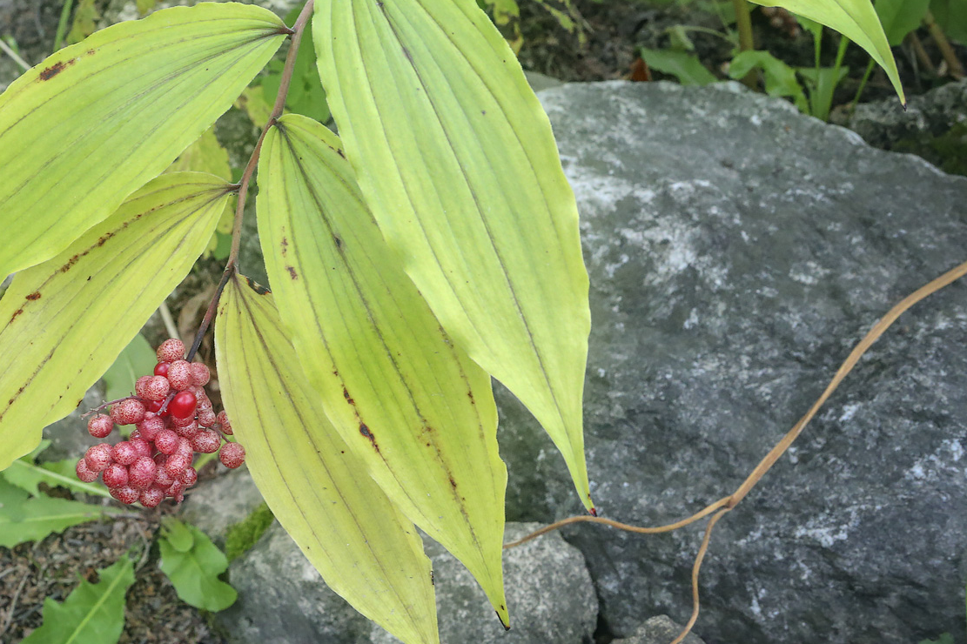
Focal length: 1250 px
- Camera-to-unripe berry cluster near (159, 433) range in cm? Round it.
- 28 cm
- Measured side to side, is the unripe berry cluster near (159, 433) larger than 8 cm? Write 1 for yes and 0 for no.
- 0
